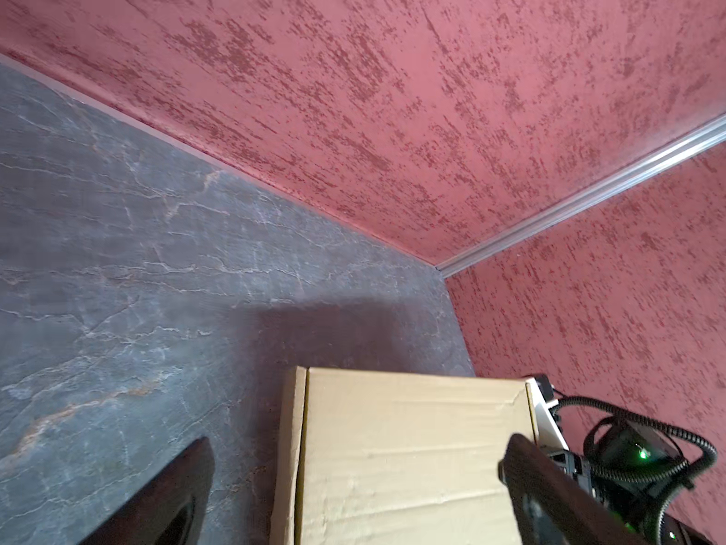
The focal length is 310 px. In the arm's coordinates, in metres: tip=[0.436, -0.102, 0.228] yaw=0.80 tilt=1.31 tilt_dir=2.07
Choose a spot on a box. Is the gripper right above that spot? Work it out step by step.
Box: pixel (394, 444)
Spot straight below the gripper: (109, 515)
Gap right in the image ≈ 0.163 m
Gap up in the image ≈ 0.049 m
Image right, in the arm's axes = (cos(yaw), sin(yaw)) = (cos(0.80), sin(0.80)) = (0.697, 0.717)
Image up, in the arm's axes = (-sin(yaw), cos(yaw)) = (-0.717, 0.697)
Move = gap right × image right + gap up × image up = 0.163 × (0.697, 0.717) + 0.049 × (-0.717, 0.697) = (0.078, 0.151) m
Goal = tip + move = (0.436, -0.102) + (0.078, 0.151) = (0.514, 0.049) m
Length of the move = √(0.078² + 0.151²) = 0.170 m
Lined up (within 0.02 m)? 0.170 ≥ 0.02, so no
